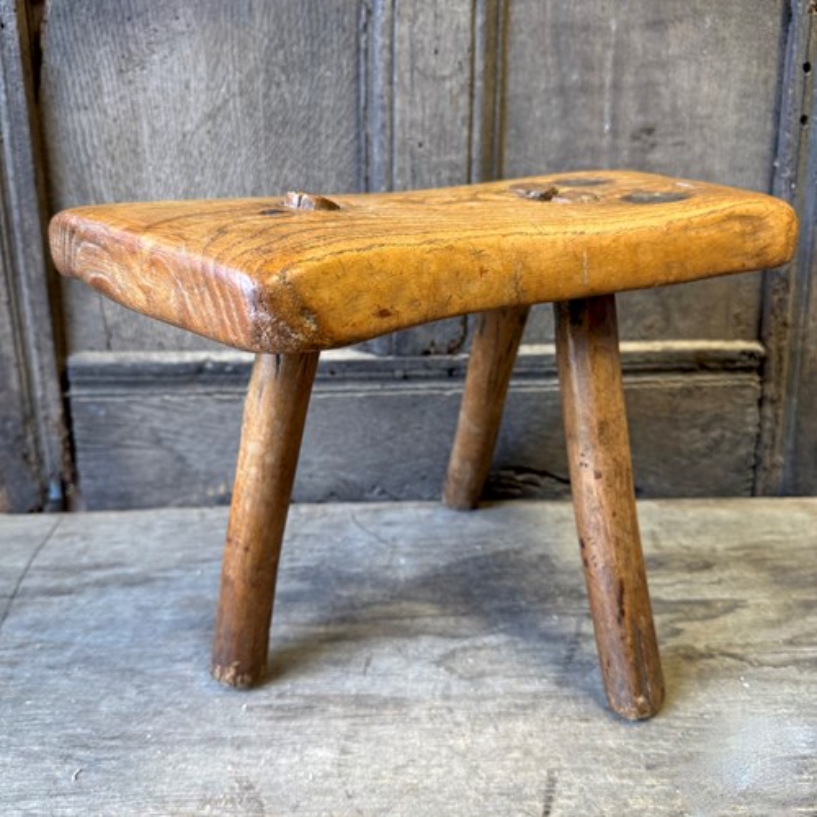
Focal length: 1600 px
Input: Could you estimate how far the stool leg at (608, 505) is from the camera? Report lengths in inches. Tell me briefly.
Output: That's 30 inches.
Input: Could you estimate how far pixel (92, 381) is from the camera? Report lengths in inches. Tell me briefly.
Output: That's 39 inches.
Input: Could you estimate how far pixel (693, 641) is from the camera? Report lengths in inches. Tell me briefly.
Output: That's 33 inches.
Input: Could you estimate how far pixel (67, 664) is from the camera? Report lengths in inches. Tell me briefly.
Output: That's 32 inches.
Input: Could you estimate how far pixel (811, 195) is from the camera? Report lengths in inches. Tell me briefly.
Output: That's 38 inches.
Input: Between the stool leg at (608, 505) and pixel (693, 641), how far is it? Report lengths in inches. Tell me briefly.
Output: About 5 inches apart.
